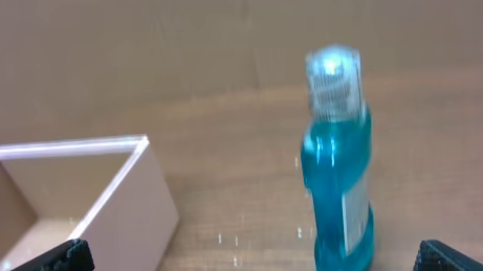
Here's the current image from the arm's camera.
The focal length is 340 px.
Horizontal direction for moving the bottle to the box at [36, 195]? (left/right) -> left
The box at [36, 195] is where the bottle needs to go. Does it have to move closer to the camera or farther from the camera? -> farther
I need the image direction: is the box at [36, 195] up or down from the bottle in this shot? -> down
